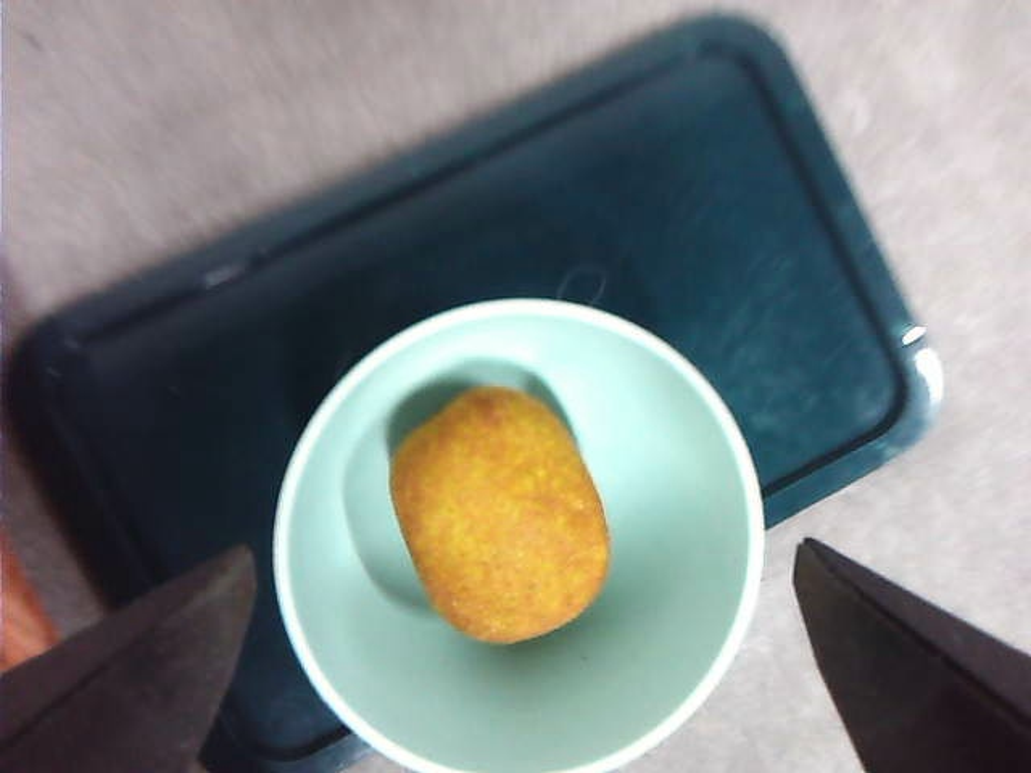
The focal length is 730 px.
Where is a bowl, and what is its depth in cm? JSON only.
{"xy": [683, 595], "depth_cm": 20.9}
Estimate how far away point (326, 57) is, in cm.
23.8
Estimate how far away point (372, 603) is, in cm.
22.0
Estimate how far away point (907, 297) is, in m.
0.259
